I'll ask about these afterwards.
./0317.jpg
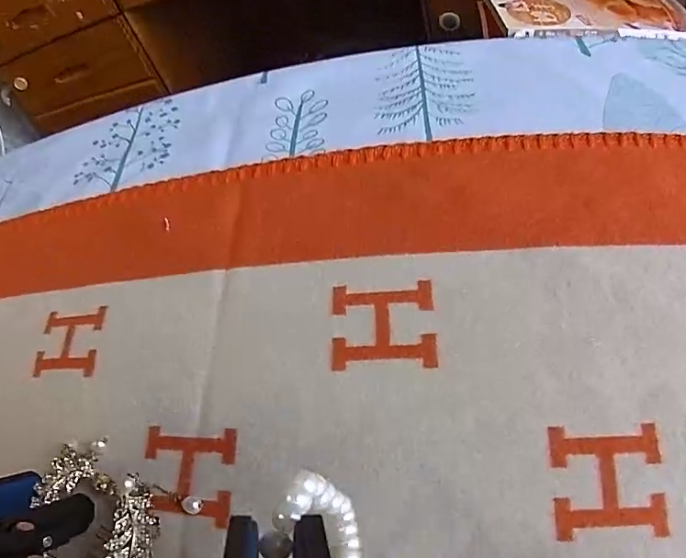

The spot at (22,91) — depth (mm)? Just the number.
993

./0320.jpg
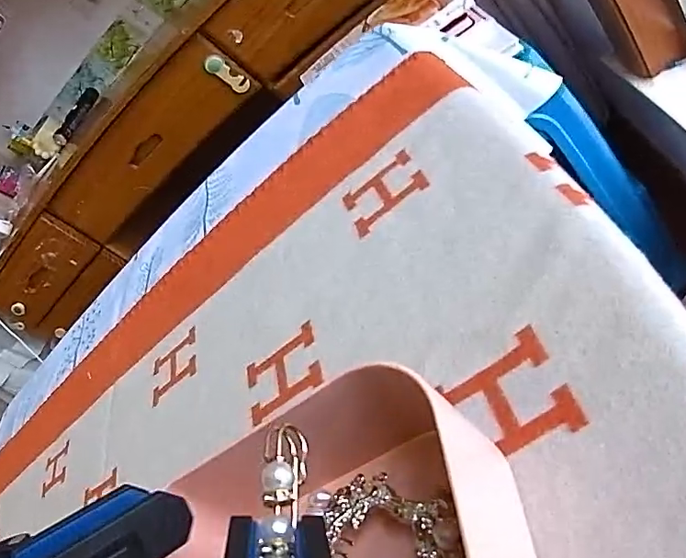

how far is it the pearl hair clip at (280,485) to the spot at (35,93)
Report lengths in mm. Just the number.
1623

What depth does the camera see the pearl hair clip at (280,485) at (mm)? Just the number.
125

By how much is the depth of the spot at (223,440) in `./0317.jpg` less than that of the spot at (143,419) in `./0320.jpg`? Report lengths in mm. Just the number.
110

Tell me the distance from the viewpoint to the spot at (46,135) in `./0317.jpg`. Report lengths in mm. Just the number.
1089

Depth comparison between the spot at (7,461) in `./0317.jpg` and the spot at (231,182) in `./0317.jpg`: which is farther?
spot at (231,182) in `./0317.jpg`

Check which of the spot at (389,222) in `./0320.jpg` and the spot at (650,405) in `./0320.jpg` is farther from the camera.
spot at (389,222) in `./0320.jpg`

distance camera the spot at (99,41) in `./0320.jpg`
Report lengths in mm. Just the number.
1331

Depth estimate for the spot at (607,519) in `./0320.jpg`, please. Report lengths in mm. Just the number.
132

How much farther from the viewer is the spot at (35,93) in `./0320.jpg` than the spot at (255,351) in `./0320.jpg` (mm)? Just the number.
1079

